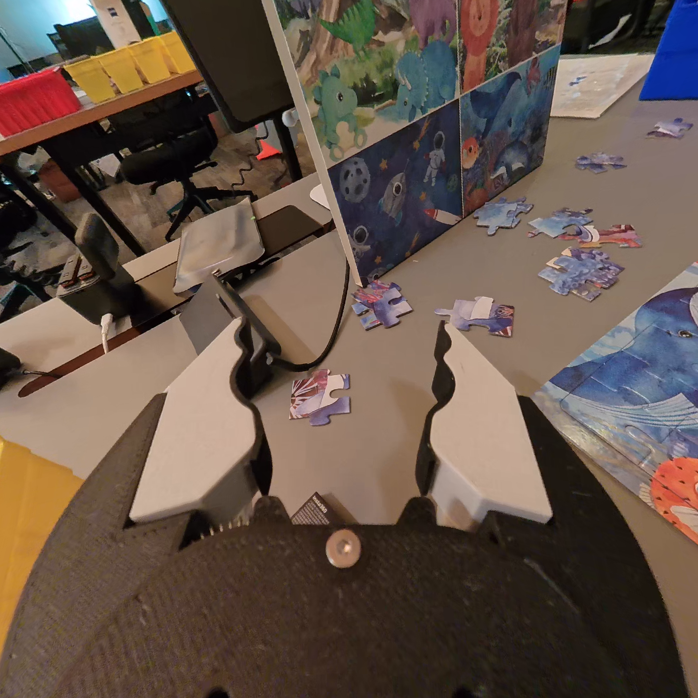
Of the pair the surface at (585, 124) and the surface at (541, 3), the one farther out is the surface at (585, 124).
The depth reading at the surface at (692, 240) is 9.9in.
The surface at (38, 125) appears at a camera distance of 39.6in.
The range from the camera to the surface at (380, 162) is 9.6in.
